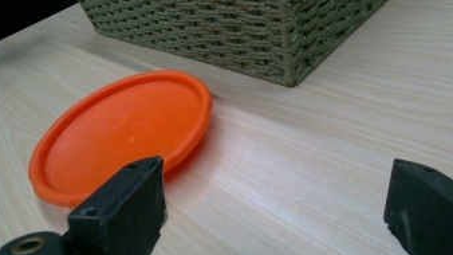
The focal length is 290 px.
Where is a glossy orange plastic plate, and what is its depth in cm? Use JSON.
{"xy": [141, 120], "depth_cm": 25.6}
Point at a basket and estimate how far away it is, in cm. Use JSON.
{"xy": [264, 32], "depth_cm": 23.1}
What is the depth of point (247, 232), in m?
0.17
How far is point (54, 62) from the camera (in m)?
0.42
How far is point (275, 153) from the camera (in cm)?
20.4
